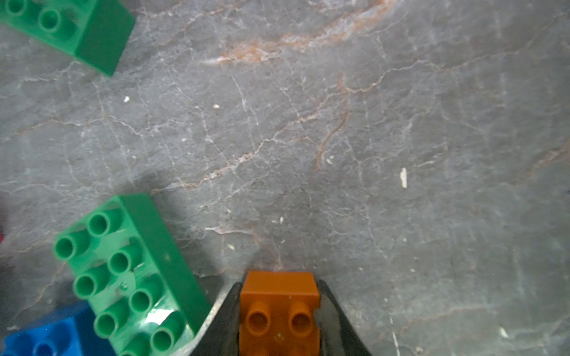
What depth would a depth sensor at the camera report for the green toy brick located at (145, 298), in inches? Approx. 3.2 inches.
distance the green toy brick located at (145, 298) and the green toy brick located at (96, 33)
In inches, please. Approx. 4.3 inches.
